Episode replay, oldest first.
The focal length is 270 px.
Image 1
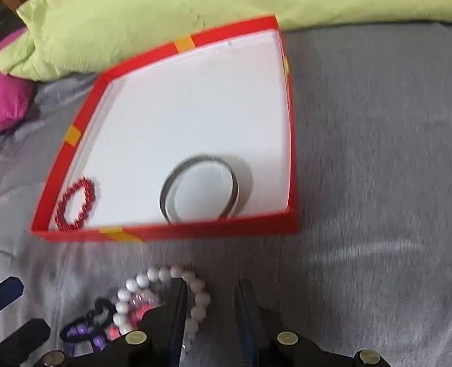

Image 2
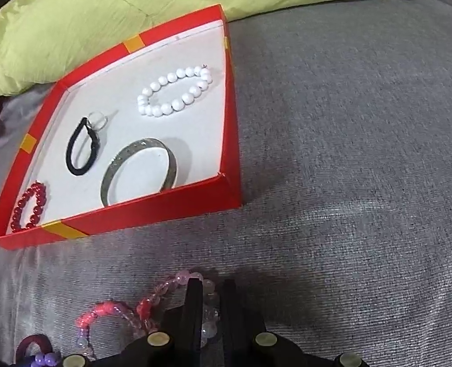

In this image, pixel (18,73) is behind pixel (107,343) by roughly 21 cm.
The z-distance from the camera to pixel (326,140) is 16 cm.
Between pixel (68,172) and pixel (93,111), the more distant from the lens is pixel (93,111).
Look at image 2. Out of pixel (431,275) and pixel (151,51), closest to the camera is pixel (431,275).
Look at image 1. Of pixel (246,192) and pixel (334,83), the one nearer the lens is pixel (246,192).
